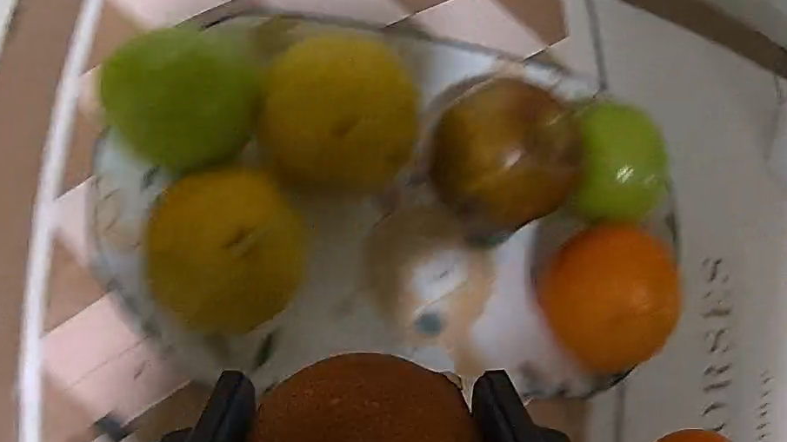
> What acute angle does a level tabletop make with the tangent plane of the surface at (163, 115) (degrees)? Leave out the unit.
38
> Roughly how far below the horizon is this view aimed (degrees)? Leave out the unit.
69
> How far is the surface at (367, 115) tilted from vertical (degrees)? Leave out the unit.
72
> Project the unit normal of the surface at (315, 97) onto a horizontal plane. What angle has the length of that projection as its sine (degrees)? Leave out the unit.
23
